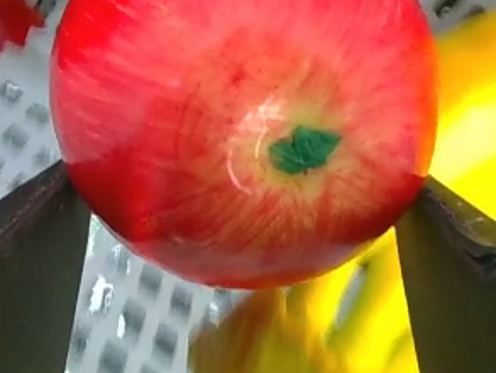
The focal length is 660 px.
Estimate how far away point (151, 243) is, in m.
0.115
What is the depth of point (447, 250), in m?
0.102
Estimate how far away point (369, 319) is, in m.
0.168
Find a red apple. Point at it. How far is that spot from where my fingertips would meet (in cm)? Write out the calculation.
Where the fingertips would meet: pixel (246, 185), depth ≈ 14.9 cm
Red apple: pixel (244, 94), depth ≈ 10.4 cm
Ahead = object depth - fingertip depth = 10.4 - 14.9 = -4.5 cm
Right of the fingertips ≈ 0.0 cm
Down from the fingertips ≈ -2.0 cm
Distance = √(ahead² + right² + down²) = √((-4.5)² + 0.0² + (-2.0)²) = 4.9 cm
